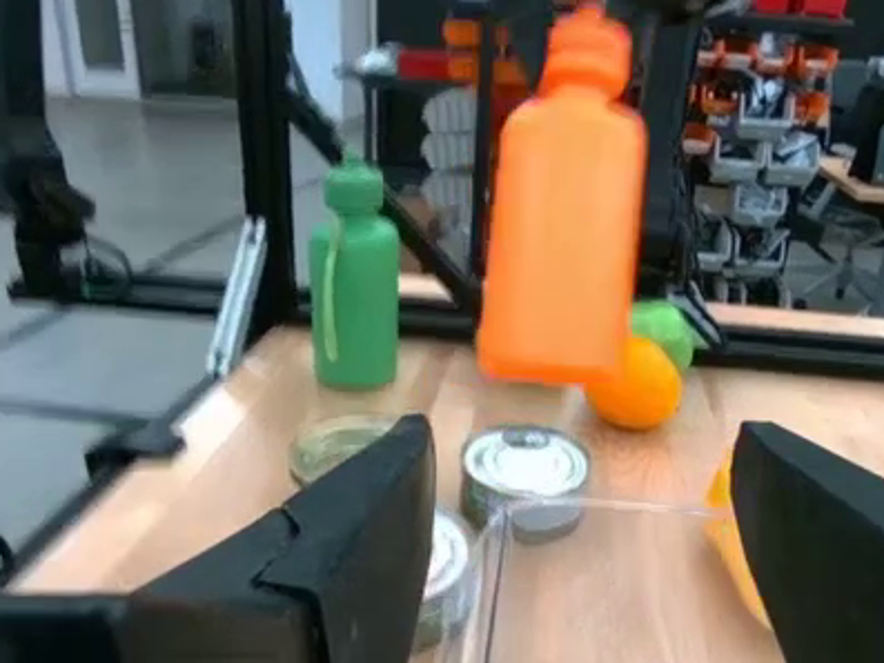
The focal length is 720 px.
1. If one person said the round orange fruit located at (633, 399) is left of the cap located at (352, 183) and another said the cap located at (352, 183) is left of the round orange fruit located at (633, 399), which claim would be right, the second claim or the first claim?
The second claim
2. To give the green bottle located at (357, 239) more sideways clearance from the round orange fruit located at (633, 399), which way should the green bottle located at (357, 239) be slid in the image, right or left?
Left
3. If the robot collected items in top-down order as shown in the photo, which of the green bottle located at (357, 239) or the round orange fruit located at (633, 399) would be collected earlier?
The green bottle
